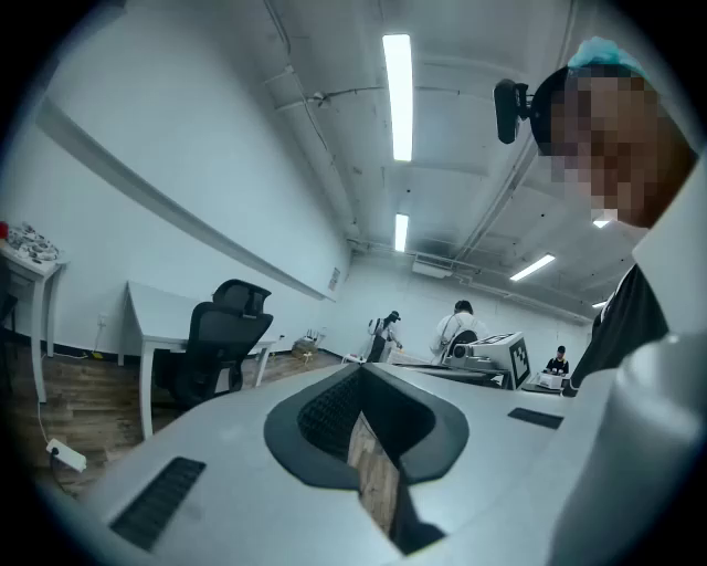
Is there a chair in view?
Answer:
yes
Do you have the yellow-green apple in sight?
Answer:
no
